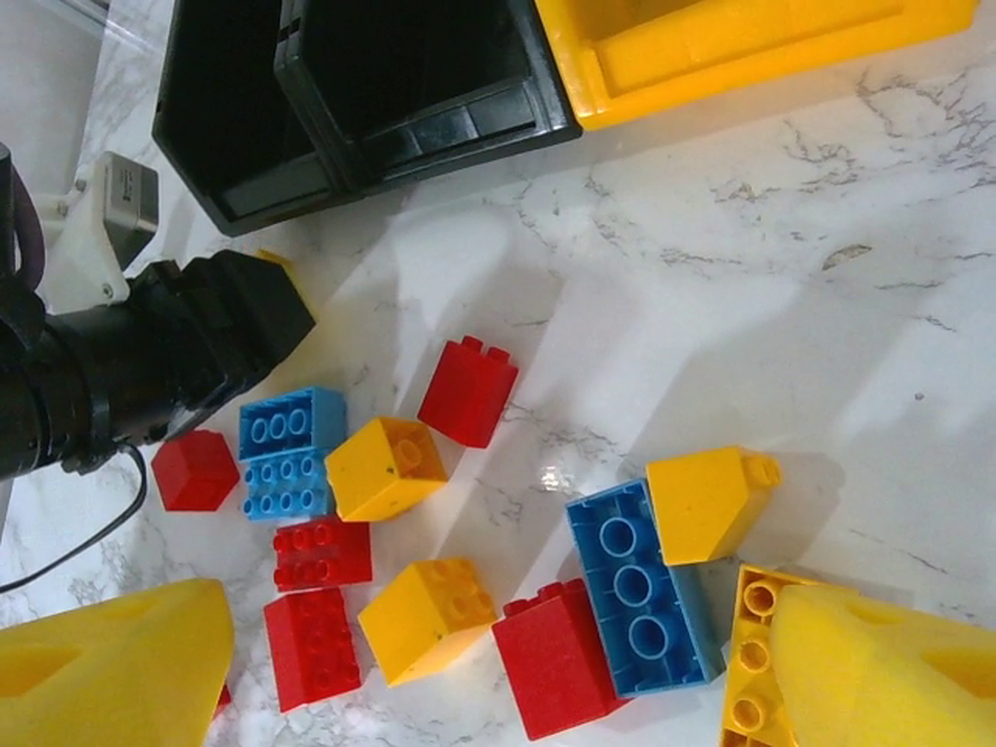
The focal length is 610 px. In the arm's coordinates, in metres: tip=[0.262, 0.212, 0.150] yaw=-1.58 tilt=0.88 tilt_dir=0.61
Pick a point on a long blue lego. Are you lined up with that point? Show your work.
Long blue lego: pixel (638, 584)
Going straight down, the gripper lands at: (740, 574)
Gap right in the image: about -0.029 m
Gap up in the image: about -0.004 m
Image right, in the arm's axes = (cos(yaw), sin(yaw)) = (cos(-1.58), sin(-1.58)) = (-0.009, -1.000)
Image up, in the arm's axes = (-sin(yaw), cos(yaw)) = (1.000, -0.009)
Move = gap right * image right + gap up * image up = -0.029 * (-0.009, -1.000) + (-0.004) * (1.000, -0.009) = (-0.004, 0.029) m
New position = tip + move = (0.262, 0.212) + (-0.004, 0.029) = (0.258, 0.241) m
Distance to move = sqrt((-0.004)^2 + 0.029^2) = 0.029 m
Lined up (within 0.02 m)? 0.029 >= 0.02, so no
